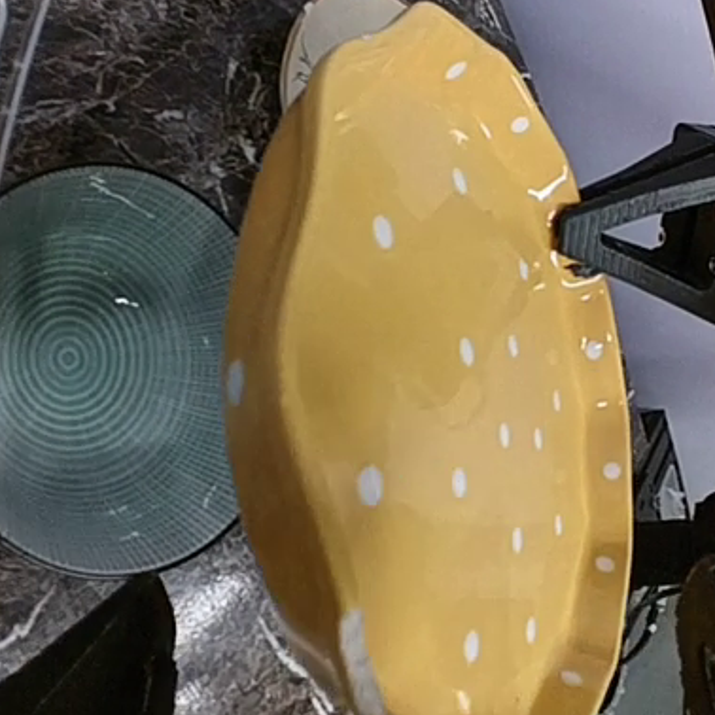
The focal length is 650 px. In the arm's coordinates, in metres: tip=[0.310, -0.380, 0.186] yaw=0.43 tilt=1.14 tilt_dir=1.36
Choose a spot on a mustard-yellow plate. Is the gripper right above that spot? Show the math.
Mustard-yellow plate: pixel (432, 434)
Spot straight below the gripper: (367, 602)
Error right in the image ≈ 0.024 m
Error up in the image ≈ 0.032 m
Image right, in the arm's axes = (cos(yaw), sin(yaw)) = (cos(0.43), sin(0.43)) = (0.909, 0.417)
Image up, in the arm's axes = (-sin(yaw), cos(yaw)) = (-0.417, 0.909)
Move = error right × image right + error up × image up = 0.024 × (0.909, 0.417) + 0.032 × (-0.417, 0.909) = (0.008, 0.039) m
Goal = tip + move = (0.310, -0.380) + (0.008, 0.039) = (0.318, -0.341) m
Length of the move = √(0.008² + 0.039²) = 0.040 m
Lined up (within 0.02 m)? 0.040 ≥ 0.02, so no
